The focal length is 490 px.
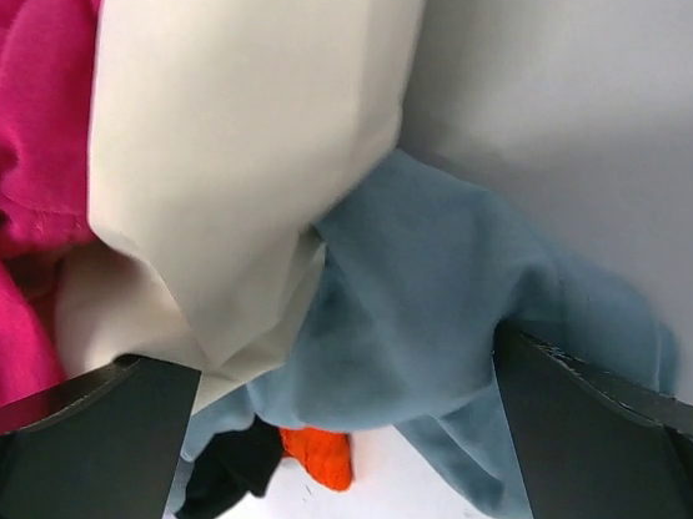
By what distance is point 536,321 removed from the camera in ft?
0.44

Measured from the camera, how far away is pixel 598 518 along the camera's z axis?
84mm

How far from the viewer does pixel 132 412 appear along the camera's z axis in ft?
0.34

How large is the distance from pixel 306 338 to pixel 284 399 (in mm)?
30

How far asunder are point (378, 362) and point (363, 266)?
32 millimetres

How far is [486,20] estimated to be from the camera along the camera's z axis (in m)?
0.14

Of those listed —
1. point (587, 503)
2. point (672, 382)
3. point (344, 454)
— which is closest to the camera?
point (587, 503)

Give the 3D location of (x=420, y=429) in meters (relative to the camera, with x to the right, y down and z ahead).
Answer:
(0.029, 0.067, 0.191)

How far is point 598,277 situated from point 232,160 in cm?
9.8

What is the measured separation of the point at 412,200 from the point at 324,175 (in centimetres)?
3.5

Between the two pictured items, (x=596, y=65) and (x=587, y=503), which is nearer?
(x=587, y=503)

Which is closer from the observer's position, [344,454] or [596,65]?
[596,65]

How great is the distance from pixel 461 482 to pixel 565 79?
0.471ft

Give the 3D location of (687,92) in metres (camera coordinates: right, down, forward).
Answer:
(0.077, -0.038, 0.110)

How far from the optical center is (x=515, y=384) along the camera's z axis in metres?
0.13

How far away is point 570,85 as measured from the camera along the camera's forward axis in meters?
0.13

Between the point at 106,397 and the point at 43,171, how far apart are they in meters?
0.07

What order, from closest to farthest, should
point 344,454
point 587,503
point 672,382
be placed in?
point 587,503 → point 672,382 → point 344,454

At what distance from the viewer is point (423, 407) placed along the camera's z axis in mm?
148

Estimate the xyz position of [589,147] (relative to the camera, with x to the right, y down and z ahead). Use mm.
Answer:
(64, -29, 129)

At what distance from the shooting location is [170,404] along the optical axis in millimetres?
122

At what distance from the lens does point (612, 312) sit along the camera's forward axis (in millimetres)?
124

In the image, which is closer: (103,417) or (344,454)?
(103,417)
